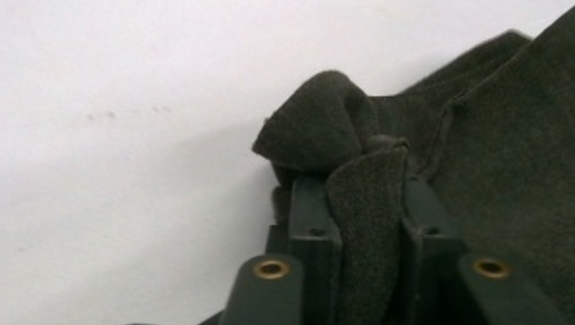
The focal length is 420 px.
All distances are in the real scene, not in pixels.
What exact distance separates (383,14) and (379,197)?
156mm

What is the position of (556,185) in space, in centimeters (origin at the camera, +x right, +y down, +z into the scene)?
(9.1, 0.8, 13.5)

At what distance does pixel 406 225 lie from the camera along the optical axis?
83 mm

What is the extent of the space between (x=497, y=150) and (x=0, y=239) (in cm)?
15.7

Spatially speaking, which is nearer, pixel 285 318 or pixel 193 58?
pixel 285 318

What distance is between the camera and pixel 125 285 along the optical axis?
0.11 metres

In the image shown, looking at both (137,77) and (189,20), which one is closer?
(137,77)

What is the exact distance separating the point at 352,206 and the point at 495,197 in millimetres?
75

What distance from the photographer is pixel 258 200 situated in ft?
0.42

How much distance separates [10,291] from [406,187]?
100 millimetres

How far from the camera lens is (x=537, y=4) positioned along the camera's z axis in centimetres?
25.4

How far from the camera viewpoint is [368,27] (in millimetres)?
206

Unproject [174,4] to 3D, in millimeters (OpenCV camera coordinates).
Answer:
(-51, -71, 194)

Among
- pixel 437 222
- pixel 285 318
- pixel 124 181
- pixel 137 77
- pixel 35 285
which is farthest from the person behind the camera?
pixel 137 77

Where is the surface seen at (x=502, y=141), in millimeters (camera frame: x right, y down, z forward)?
(79, -8, 149)

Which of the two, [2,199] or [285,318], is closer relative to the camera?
[285,318]

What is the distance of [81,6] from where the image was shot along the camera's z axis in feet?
0.60

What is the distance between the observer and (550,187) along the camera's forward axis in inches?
5.32

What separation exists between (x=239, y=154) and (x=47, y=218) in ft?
0.19

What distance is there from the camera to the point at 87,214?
12.1 centimetres

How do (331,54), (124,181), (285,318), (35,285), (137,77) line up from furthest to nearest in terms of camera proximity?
(331,54), (137,77), (124,181), (35,285), (285,318)

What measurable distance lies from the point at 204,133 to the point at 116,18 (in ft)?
0.24

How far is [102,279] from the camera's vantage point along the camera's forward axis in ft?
0.36
